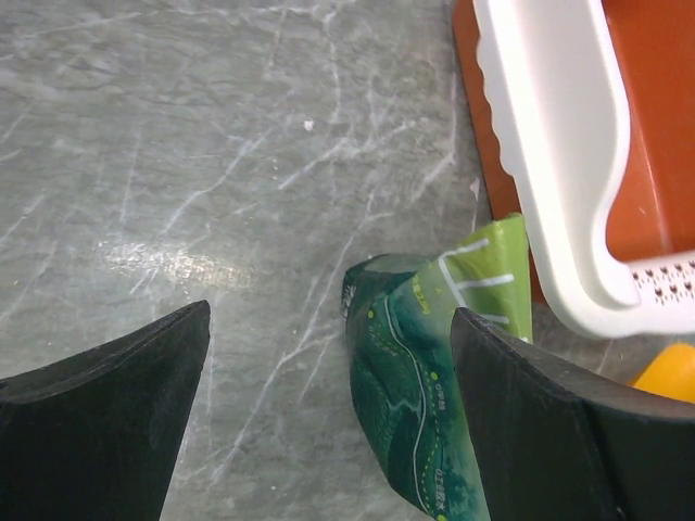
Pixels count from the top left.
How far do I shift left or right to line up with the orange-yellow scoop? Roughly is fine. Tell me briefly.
Should be 310 mm to the right.
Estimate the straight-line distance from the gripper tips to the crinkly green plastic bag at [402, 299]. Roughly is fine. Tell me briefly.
About 96 mm.
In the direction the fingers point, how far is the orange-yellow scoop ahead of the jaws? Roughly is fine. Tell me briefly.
The orange-yellow scoop is 94 mm ahead.
